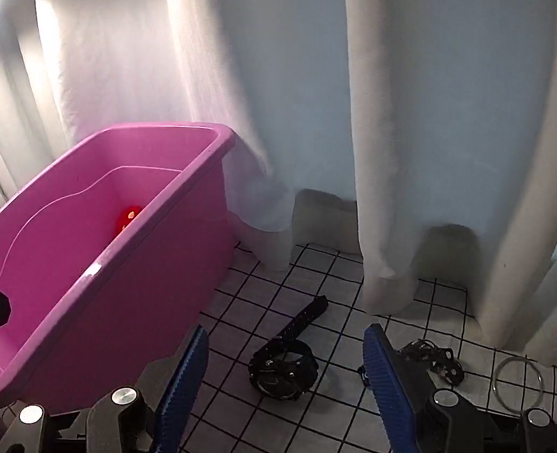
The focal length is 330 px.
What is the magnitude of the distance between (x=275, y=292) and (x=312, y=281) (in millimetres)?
49

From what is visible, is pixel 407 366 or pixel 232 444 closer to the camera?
pixel 407 366

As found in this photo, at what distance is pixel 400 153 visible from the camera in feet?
0.805

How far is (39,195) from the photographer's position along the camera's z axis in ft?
1.176

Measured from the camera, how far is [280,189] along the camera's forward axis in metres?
0.366

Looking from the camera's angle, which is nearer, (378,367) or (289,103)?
(378,367)

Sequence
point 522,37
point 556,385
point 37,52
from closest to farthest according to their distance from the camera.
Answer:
point 522,37, point 556,385, point 37,52

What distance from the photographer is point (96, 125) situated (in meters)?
0.425

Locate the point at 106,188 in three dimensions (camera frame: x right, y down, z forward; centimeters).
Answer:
(-26.3, -6.2, 45.9)

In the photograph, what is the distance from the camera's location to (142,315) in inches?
11.13

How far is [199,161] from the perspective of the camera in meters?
0.302

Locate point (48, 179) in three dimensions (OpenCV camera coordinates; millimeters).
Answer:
(-309, -71, 367)

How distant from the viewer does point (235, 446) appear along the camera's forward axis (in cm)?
26.9

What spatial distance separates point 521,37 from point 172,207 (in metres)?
0.337

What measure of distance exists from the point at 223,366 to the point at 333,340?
127 mm

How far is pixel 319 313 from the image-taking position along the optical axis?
378 mm

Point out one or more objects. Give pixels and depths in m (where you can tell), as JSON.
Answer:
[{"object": "larger silver hoop", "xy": [519, 382]}, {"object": "tub", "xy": [155, 277], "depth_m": 0.292}, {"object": "black watch", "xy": [284, 363], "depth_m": 0.284}, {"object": "black clip", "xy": [435, 357], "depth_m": 0.298}]

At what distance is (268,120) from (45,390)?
0.305 metres
